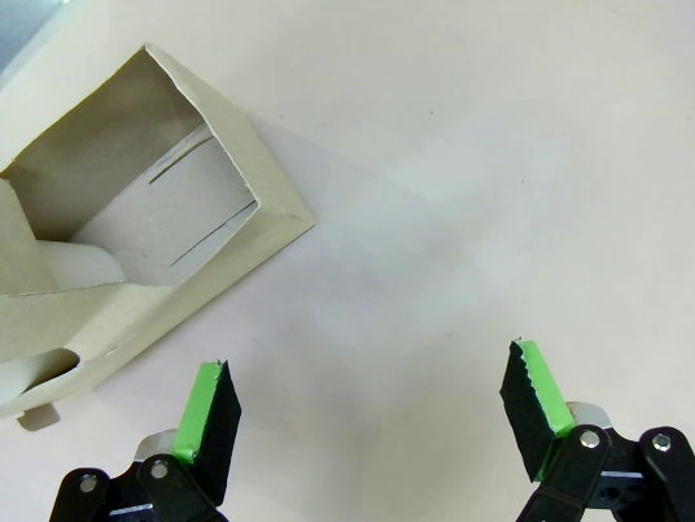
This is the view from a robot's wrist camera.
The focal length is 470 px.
Need depth of the surface at [611, 126] from the camera. Measure in cm. Depth: 22.2 cm.
What's the distance to the surface at [106, 14] from the camera position in cm? About 26.3 cm from the camera.
Range to the surface at [288, 486] in cm? 24.0 cm or so.
